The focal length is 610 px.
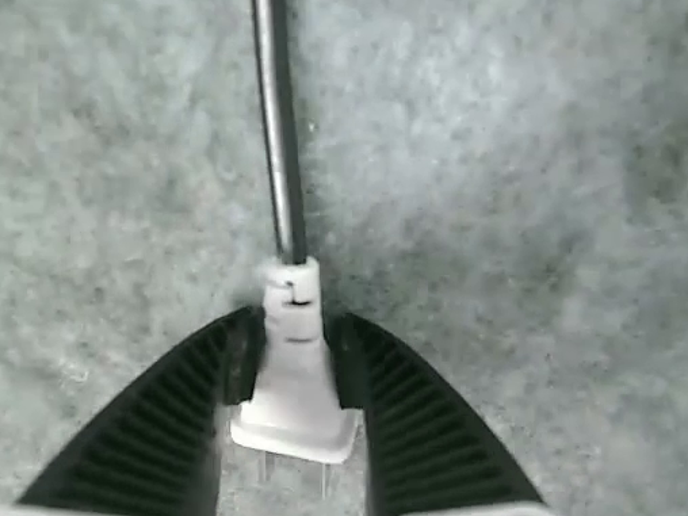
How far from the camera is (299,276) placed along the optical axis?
0.388ft

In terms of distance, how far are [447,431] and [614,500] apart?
0.268 ft

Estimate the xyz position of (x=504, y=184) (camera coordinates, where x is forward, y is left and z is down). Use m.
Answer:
(0.117, -0.030, -0.014)

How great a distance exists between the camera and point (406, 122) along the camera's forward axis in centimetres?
11.1

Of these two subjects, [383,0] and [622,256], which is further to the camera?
[622,256]

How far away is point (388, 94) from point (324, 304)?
0.04 m

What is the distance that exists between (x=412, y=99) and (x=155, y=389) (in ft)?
0.22

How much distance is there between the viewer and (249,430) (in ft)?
0.42

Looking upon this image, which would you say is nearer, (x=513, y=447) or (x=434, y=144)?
(x=434, y=144)

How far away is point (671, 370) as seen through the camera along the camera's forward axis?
0.14m

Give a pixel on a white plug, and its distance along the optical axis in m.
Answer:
[293,405], 0.125 m

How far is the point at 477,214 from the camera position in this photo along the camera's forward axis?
0.12 metres

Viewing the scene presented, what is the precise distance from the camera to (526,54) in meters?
0.11

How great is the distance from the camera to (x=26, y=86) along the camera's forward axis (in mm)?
108

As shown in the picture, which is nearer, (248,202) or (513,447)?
(248,202)

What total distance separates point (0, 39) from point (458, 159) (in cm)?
8.5

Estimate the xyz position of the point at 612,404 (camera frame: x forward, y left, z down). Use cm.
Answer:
(14.1, -5.9, 3.2)

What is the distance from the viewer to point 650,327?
0.13 meters
